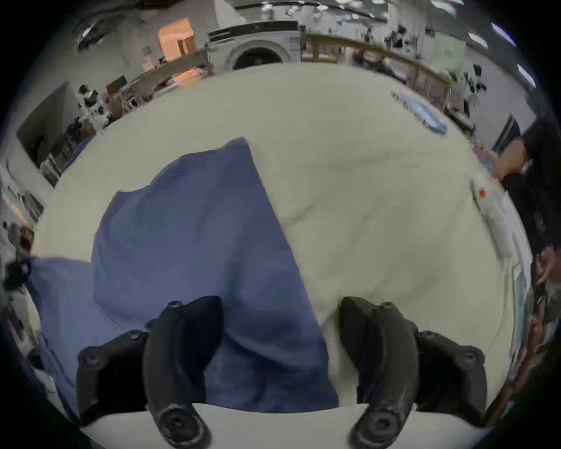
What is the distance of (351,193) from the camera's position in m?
0.119

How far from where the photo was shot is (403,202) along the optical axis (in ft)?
0.370

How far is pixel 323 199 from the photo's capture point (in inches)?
4.65

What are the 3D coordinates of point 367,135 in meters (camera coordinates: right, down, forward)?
(0.098, -0.101, 0.154)

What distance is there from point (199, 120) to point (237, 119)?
72 millimetres

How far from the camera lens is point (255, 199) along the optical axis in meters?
0.110

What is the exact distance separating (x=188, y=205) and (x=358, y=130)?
0.191 meters

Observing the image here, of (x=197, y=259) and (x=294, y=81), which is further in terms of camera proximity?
(x=294, y=81)

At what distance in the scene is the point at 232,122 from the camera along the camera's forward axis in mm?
181

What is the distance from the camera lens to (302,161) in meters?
0.138

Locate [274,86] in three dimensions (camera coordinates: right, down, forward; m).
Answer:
(-0.011, -0.252, 0.237)

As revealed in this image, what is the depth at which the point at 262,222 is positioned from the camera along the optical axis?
0.104 metres

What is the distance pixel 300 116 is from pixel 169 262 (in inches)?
8.09

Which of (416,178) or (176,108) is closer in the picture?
(416,178)

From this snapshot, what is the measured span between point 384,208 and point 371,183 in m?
0.024

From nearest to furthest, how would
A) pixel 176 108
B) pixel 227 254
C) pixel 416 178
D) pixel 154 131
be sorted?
pixel 227 254 < pixel 416 178 < pixel 154 131 < pixel 176 108

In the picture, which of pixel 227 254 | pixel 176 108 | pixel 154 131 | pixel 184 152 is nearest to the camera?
pixel 227 254

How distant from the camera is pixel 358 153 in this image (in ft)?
0.460

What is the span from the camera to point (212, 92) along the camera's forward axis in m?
0.263

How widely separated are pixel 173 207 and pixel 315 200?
108 mm

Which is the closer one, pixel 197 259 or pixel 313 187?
pixel 197 259

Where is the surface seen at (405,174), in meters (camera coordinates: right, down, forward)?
(0.120, -0.048, 0.126)

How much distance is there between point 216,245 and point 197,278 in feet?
0.087
